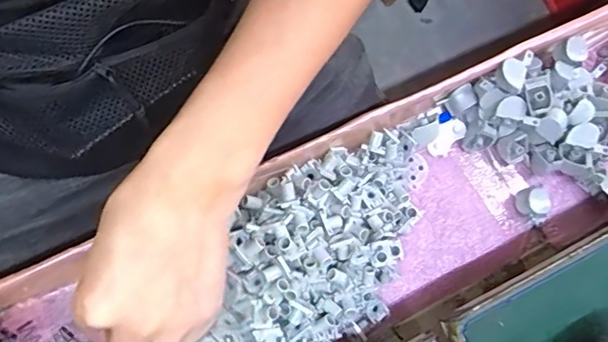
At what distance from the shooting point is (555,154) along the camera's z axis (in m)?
0.43

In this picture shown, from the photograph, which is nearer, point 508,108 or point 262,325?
point 262,325

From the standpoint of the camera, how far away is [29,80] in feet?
1.18

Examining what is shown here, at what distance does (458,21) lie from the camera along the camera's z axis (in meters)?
1.23

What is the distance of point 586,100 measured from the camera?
1.396 feet

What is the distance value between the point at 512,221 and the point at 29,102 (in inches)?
15.54

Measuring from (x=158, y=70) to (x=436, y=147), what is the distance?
0.791 feet

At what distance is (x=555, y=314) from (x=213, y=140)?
24.6cm

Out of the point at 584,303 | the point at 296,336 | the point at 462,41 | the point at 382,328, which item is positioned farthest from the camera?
the point at 462,41

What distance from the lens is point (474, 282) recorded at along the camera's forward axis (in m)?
0.43

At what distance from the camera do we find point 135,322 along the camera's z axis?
0.28 meters

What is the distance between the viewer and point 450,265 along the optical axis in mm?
427

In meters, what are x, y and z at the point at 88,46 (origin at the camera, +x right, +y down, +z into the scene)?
(-0.153, -0.088, 0.360)

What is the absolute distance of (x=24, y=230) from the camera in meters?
0.44

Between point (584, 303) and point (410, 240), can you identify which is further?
point (410, 240)

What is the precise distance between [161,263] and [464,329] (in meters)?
0.19

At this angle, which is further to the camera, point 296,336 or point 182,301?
point 296,336

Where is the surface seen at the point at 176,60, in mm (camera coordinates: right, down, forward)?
(-102, -89, 403)

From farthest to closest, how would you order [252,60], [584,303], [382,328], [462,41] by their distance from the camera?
[462,41] > [382,328] > [584,303] > [252,60]

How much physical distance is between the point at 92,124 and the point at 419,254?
283mm

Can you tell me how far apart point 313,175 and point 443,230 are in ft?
0.41

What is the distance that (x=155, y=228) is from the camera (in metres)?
0.28

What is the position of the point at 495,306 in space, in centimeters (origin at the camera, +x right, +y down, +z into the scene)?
(12.3, 8.7, 32.5)
